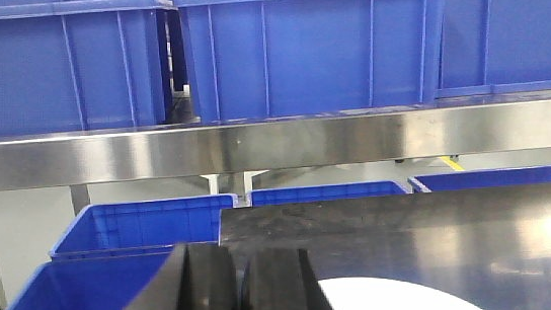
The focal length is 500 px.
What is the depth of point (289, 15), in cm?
62.4
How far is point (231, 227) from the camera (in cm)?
56.5
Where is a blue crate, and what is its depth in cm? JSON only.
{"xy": [314, 48], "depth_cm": 63.8}
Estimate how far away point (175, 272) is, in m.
0.10
